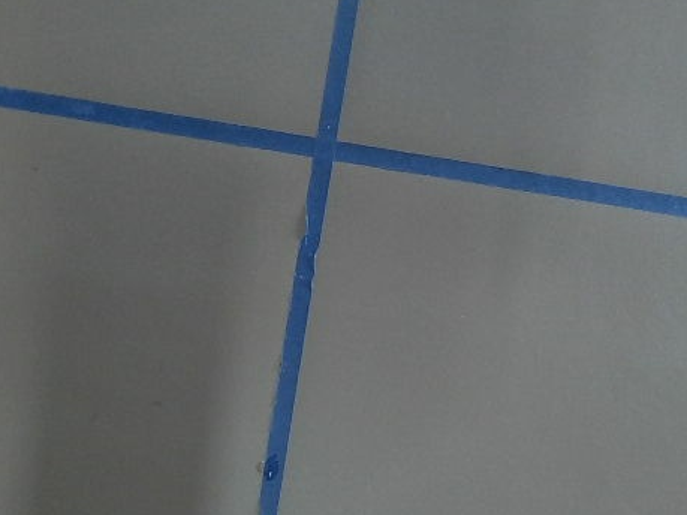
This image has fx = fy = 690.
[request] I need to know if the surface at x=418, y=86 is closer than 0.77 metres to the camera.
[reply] yes
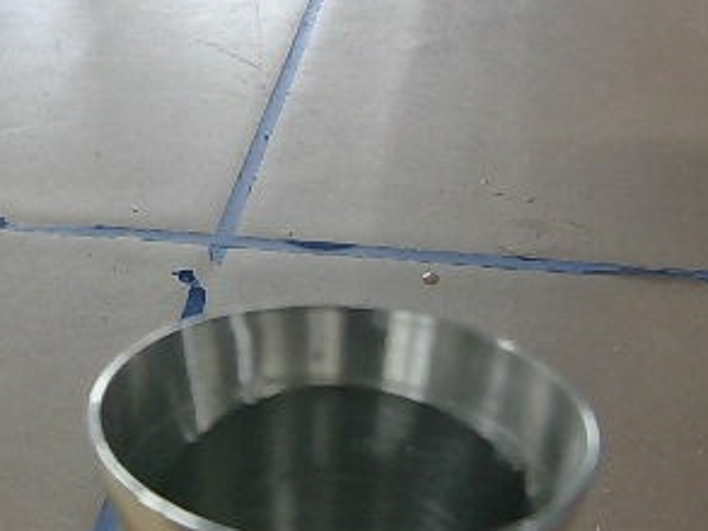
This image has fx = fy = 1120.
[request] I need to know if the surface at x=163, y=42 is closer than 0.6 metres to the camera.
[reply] no
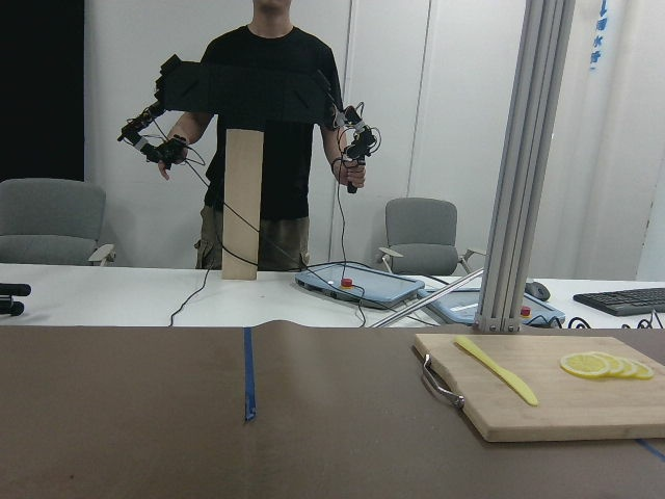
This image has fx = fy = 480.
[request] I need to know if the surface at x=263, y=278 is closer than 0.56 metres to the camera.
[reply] no
